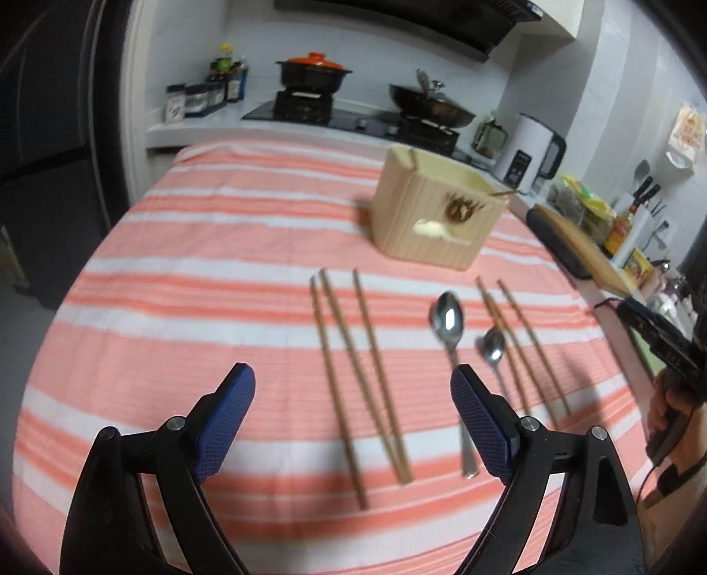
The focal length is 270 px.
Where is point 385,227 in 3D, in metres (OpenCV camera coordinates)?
(0.046, -0.087, 0.352)

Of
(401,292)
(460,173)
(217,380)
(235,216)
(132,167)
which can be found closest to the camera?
(217,380)

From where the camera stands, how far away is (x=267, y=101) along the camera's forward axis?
85.2 centimetres

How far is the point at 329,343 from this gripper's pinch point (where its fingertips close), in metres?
0.125

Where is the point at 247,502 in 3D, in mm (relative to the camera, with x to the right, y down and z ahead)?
(-72, 146, 138)

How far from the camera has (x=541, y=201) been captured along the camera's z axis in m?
0.747

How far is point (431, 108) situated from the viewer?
68.2 centimetres

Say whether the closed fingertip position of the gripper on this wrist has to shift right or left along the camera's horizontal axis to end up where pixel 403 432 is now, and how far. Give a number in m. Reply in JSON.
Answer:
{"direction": "right", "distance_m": 0.044}

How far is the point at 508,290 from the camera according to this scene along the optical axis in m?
0.388

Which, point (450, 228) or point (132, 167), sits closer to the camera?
point (450, 228)

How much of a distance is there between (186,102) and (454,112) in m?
0.805

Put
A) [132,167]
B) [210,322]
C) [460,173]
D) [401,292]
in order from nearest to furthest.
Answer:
[210,322] → [401,292] → [460,173] → [132,167]

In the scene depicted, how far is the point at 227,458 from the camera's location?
15.8 centimetres

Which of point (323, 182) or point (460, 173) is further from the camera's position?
point (323, 182)

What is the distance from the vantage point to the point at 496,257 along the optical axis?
1.473ft

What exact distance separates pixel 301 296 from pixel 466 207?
0.748 ft

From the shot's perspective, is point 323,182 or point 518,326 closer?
point 518,326

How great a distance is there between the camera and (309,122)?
628mm

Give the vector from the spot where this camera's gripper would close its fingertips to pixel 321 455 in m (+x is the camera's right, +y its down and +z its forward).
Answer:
(-0.022, 0.087, 0.048)

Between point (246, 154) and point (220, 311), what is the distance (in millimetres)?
428

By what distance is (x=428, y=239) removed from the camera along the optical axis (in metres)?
0.349

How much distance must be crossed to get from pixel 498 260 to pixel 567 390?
261mm

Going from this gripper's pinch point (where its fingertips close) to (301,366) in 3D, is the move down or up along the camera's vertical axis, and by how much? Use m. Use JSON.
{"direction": "down", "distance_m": 0.029}

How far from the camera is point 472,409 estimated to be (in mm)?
87

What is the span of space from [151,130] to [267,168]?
0.377 meters

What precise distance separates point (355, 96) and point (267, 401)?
120.6 centimetres

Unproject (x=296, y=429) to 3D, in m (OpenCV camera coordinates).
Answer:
(-0.042, 0.105, 0.189)
